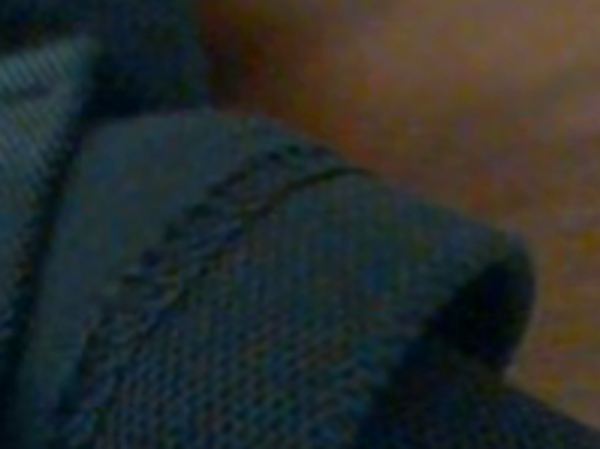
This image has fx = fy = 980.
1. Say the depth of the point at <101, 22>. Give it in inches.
Maybe 4.5 inches.
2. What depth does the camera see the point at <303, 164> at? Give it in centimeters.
Looks like 8.6 centimeters.
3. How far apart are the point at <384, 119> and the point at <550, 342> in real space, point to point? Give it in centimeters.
2.8 centimeters or so.
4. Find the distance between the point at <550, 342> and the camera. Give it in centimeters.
Maybe 10.2 centimeters.
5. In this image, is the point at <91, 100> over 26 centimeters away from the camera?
no
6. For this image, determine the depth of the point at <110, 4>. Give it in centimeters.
Close to 11.4 centimeters.
